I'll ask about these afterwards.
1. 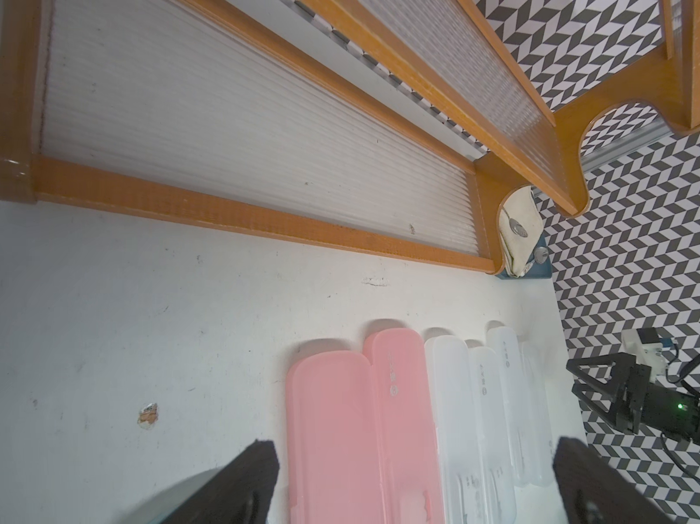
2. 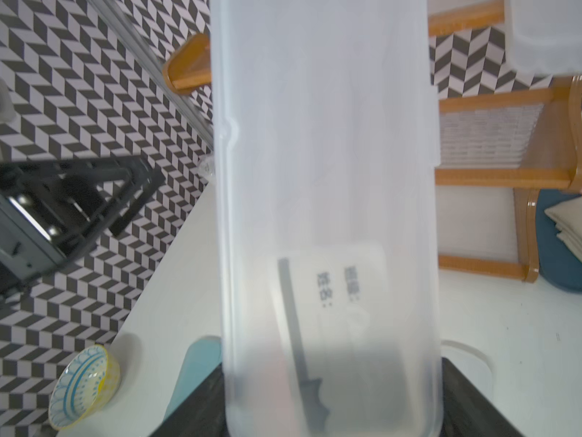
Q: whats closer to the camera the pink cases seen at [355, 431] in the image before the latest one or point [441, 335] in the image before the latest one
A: pink cases seen at [355, 431] in the image before the latest one
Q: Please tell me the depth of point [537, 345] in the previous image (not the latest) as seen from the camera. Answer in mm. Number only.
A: 538
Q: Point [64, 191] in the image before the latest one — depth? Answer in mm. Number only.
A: 185
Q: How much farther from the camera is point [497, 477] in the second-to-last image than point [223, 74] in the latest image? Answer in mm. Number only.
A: 256
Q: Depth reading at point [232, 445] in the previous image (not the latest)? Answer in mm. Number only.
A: 211
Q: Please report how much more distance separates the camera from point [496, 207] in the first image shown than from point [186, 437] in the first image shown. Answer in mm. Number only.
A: 272
